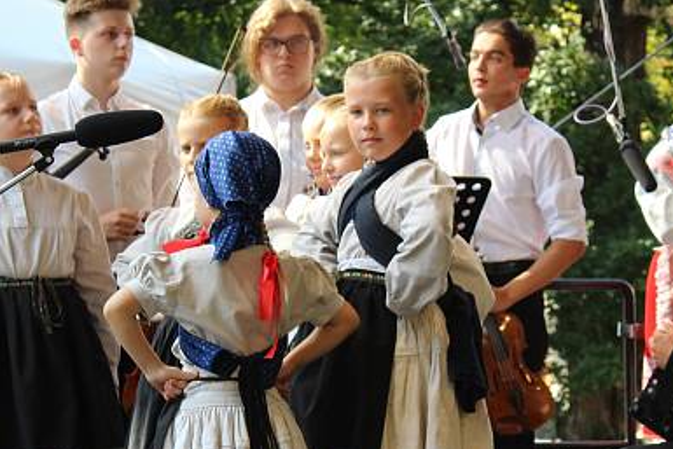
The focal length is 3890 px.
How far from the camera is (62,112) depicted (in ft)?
38.5

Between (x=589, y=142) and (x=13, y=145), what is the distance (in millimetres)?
19507

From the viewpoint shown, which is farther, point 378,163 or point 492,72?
point 492,72

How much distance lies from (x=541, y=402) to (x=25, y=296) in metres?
2.21

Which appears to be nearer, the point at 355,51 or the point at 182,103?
the point at 182,103

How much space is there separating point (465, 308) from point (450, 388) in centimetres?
26

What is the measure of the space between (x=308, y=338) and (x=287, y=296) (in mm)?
335

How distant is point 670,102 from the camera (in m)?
29.4

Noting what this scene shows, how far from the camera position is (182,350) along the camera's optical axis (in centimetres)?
849

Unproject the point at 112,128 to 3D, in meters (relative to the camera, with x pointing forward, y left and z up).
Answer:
(7.69, 0.44, 0.19)

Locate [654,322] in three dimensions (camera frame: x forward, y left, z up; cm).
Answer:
(1298, -106, -33)

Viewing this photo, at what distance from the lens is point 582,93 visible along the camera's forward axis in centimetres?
2677

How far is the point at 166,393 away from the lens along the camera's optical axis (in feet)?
27.6

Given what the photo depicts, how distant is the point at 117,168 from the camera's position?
11774mm

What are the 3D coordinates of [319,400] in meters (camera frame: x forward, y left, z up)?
(8.80, 0.04, -0.40)

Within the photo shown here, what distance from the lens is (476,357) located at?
9.01m

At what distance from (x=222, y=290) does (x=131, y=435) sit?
0.61 m

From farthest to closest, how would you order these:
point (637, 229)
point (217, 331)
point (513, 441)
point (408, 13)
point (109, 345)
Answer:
point (637, 229) → point (408, 13) → point (513, 441) → point (109, 345) → point (217, 331)

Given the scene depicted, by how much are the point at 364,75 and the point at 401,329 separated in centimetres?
59

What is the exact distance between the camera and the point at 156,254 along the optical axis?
838 cm

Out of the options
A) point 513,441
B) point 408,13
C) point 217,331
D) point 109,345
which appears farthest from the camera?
point 408,13

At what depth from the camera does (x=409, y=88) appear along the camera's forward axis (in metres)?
8.98

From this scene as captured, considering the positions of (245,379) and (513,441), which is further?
(513,441)
